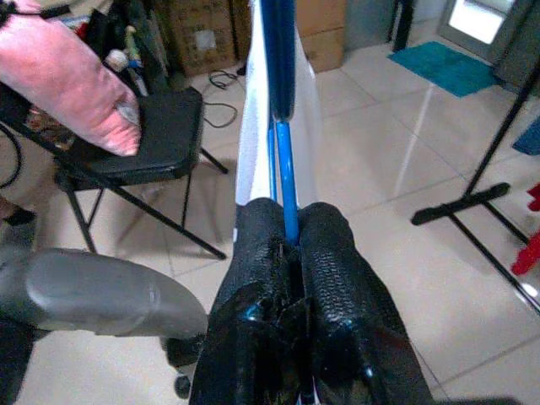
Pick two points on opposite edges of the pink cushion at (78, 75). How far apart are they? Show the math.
True size: about 19.1 cm
Endpoints: (51, 115), (94, 53)
Size in the image = sqrt((94 - 51)^2 + (115 - 53)^2) = 75 px
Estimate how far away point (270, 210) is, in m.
0.089
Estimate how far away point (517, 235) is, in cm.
109.6
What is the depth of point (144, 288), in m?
0.459
